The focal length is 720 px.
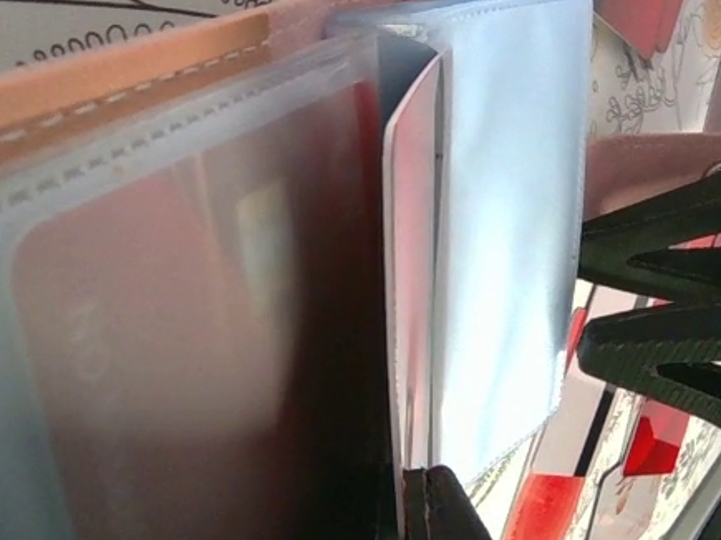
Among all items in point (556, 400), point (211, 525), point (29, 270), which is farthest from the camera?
point (556, 400)

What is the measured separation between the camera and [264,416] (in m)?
0.090

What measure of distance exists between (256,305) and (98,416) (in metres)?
0.022

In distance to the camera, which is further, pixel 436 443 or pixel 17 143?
pixel 436 443

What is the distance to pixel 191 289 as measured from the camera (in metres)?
0.078

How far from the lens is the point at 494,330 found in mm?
136

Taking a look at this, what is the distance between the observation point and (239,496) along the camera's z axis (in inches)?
3.51

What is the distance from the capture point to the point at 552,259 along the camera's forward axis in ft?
0.482

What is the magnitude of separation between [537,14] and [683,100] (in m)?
0.113

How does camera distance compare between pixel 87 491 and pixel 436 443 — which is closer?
pixel 87 491

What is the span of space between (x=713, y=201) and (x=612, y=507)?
15.2 centimetres

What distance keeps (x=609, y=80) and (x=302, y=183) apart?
108mm

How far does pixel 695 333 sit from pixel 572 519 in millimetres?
118

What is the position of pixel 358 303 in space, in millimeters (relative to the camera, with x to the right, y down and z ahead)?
(0, 5, 101)

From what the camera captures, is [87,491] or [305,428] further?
[305,428]

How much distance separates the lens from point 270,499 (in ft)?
0.307

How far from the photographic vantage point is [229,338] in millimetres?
83

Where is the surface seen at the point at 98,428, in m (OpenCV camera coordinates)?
(-0.026, 0.015, 0.072)

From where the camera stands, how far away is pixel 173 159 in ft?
0.242

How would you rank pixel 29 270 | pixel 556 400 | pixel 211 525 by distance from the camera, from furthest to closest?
pixel 556 400 > pixel 211 525 > pixel 29 270

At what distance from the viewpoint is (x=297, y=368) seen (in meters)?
0.093

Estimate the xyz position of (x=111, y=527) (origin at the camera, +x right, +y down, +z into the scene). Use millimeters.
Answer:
(-26, 26, 75)
